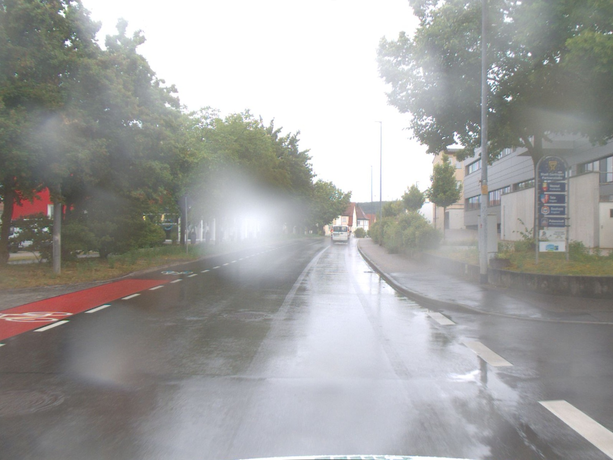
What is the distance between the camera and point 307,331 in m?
9.43

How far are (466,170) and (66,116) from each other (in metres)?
69.6

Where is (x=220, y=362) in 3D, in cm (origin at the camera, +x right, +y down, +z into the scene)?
(-97, 143, 710)

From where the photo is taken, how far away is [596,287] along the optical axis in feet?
37.4

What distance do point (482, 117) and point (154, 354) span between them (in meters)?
12.6

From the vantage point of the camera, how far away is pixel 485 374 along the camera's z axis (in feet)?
48.3

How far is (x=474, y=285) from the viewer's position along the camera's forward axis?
48.7 ft

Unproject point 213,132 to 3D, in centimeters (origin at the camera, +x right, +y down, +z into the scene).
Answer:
(-460, -461, 3081)

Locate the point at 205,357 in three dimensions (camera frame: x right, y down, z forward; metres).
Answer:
(-1.18, 1.43, 7.33)

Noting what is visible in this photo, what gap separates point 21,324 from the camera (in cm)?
954

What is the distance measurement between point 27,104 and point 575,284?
13.2 metres

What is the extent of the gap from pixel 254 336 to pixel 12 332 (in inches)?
135

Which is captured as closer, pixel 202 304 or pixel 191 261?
pixel 202 304

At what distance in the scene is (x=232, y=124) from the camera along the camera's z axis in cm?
3316

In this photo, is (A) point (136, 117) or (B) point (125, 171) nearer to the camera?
(A) point (136, 117)

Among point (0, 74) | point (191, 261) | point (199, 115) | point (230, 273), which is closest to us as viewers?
point (0, 74)

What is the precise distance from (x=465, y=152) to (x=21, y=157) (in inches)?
507

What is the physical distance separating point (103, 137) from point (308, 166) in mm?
47958

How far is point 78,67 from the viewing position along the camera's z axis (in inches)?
654

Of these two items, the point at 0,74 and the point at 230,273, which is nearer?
the point at 0,74

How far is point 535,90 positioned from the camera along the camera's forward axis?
16251 mm

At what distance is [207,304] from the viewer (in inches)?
479

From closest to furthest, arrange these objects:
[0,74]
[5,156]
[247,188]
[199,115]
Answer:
1. [5,156]
2. [0,74]
3. [199,115]
4. [247,188]
